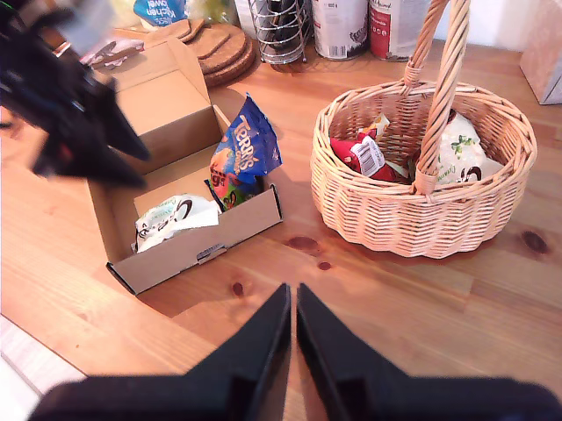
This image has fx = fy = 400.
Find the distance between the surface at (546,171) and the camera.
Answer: 50.2 cm
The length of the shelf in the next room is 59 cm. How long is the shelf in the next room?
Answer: The shelf in the next room is 59 cm long.
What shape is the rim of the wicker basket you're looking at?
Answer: The rim of the wicker basket is a rounded oval.
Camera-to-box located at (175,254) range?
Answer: 44.3 cm
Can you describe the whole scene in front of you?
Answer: I'm looking at a wooden tabletop with an open cardboard box on the left and a wicker basket with a tall handle on the right, both holding packaged items. Behind them are some round wooden boards, a wire holder and a couple of cans or tubs. A blurry dark gripper reaches in from the left, and more dark fingers show at the bottom edge.
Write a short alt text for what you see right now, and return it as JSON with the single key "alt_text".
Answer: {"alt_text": "A wooden table with snack bags in an open cardboard box and in a wicker basket, with dark gripper fingers in the foreground."}
